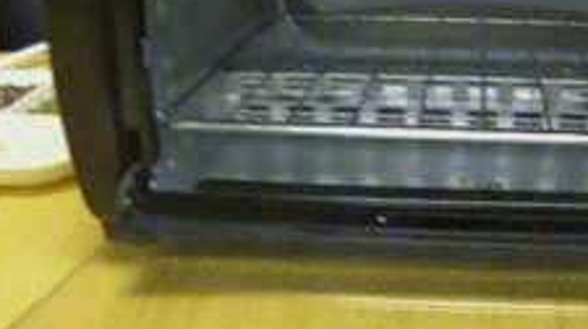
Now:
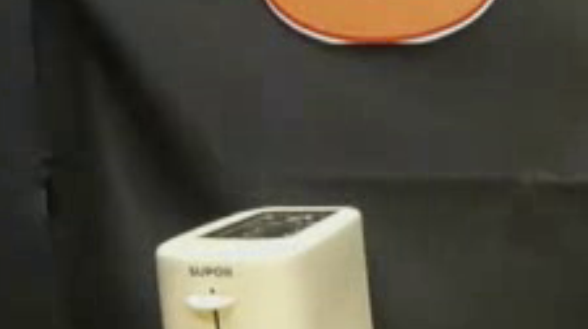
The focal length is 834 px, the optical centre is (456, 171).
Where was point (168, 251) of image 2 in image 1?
out of view
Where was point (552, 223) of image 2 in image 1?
out of view
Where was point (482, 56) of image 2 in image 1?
out of view
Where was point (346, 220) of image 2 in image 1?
out of view
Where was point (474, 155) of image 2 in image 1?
out of view
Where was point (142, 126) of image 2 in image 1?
out of view
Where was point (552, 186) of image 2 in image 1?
out of view
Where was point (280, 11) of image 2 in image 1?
out of view
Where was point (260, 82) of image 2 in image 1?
out of view
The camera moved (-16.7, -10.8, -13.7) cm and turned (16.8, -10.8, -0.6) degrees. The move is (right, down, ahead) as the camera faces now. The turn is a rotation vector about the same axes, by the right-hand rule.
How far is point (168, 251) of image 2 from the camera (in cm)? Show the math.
In image 1: out of view, so can't triangulate
Depth ~ 57.4 cm
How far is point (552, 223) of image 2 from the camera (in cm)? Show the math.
In image 1: out of view, so can't triangulate
Depth ~ 80.3 cm
